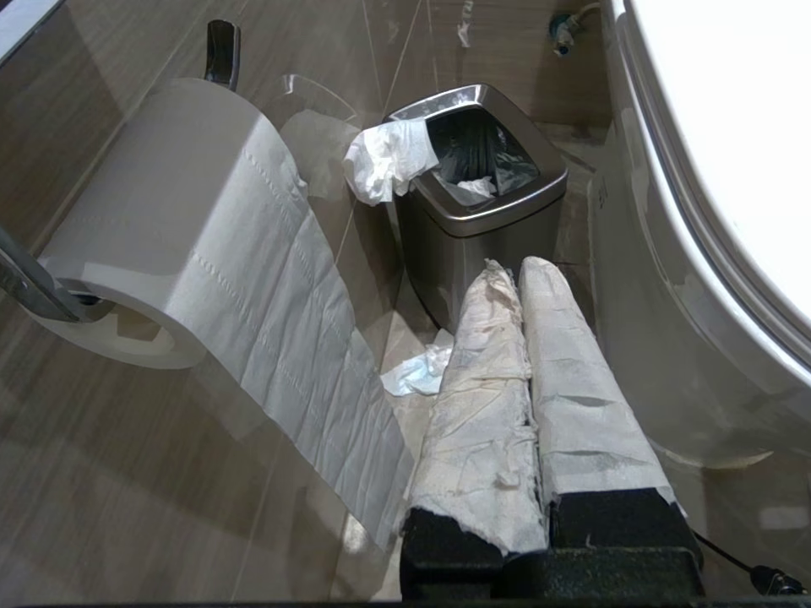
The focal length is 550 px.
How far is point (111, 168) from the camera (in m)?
0.190
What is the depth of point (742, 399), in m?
0.464
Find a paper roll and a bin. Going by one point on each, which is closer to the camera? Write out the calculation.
Paper roll: pixel (190, 241), depth ~ 18.4 cm
Bin: pixel (457, 230), depth ~ 61.1 cm
Depths: 18.4 < 61.1
Answer: paper roll
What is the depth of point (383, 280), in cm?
77.4
